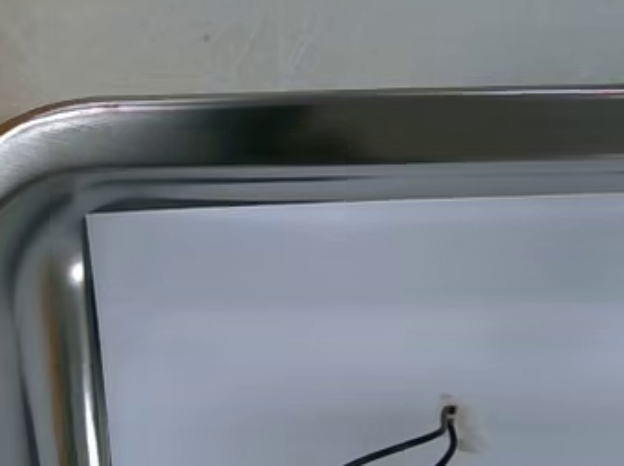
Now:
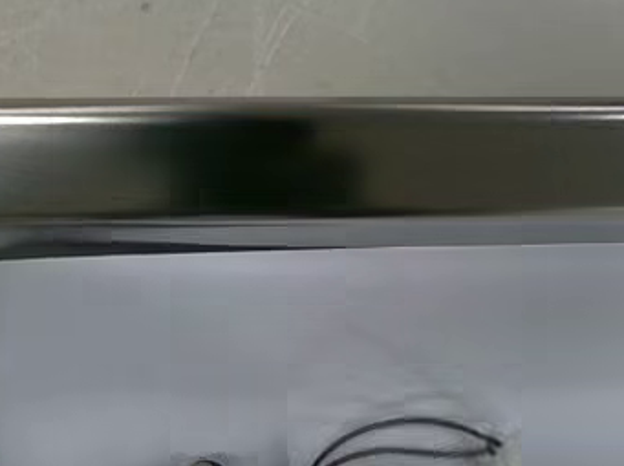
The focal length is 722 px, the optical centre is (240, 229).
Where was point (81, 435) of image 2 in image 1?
[161, 340]
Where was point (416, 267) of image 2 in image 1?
[397, 215]
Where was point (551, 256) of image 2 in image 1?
[493, 206]
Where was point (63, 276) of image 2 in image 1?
[150, 224]
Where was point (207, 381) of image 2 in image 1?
[251, 299]
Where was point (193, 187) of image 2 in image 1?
[244, 147]
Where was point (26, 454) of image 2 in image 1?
[122, 354]
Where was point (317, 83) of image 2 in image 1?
[324, 87]
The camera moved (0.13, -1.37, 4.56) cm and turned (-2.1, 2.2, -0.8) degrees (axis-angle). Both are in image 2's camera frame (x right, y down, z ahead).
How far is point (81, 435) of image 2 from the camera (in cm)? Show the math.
In image 1: (161, 340)
Lens distortion: small
Without the rotation = (161, 340) rotated by (2.1, -2.2, 0.8) degrees = (132, 312)
Shift in y = 312 - 435 = -123 px
Pixels from centre = 312 - 229 = 83 px
Depth = (focal length × move down - pixels from centre × move ahead) / shift = (722 × (-1.37) - 83 × 4.56) / (-123) = (-989.14 - 378.48) / (-123) = -1367.62 / (-123) = 11.1 cm
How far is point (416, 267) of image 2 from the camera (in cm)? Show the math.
In image 1: (397, 215)
Lens distortion: small
Without the rotation = (397, 215) rotated by (2.1, -2.2, 0.8) degrees = (369, 191)
Shift in y = 191 - 267 = -76 px
Pixels from centre = 191 - 229 = -38 px
Depth = (focal length × move down - pixels from centre × move ahead) / shift = (722 × (-1.37) - (-38) × 4.56) / (-76) = (-989.14 - (-173.28)) / (-76) = -815.86 / (-76) = 10.7 cm
